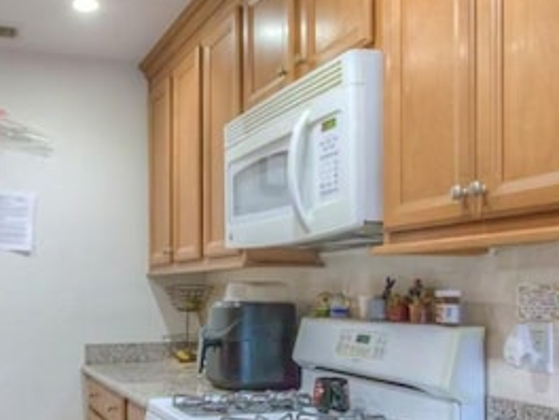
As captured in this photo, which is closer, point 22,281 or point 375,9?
point 375,9

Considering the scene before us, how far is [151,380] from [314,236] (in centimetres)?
124

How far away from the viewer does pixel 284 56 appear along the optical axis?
7.18 feet

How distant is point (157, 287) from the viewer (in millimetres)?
3550

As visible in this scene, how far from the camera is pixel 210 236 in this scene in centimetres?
272

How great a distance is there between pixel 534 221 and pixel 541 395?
515 mm

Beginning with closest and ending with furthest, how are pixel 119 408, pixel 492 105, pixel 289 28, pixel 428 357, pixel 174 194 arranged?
pixel 492 105, pixel 428 357, pixel 289 28, pixel 119 408, pixel 174 194

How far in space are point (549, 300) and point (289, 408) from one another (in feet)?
2.71

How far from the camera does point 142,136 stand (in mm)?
3584

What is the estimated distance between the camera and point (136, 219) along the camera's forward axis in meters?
3.53

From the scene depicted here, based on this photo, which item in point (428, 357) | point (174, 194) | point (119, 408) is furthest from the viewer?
point (174, 194)

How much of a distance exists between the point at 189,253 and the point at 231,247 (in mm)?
577

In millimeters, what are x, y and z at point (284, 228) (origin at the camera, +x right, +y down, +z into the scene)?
(10, 55, 2013)

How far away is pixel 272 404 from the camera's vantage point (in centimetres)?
211

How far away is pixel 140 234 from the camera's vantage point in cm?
353

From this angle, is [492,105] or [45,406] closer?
[492,105]

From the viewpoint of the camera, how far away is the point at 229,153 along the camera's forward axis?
2378 millimetres

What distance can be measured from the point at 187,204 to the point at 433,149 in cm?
161

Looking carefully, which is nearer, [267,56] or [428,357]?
[428,357]

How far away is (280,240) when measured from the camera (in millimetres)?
2040

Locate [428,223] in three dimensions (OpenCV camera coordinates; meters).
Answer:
(0.32, 0.03, 1.55)

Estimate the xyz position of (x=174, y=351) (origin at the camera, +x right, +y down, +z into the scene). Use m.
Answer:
(-0.55, 0.73, 3.49)

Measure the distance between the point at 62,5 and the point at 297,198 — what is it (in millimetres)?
1575
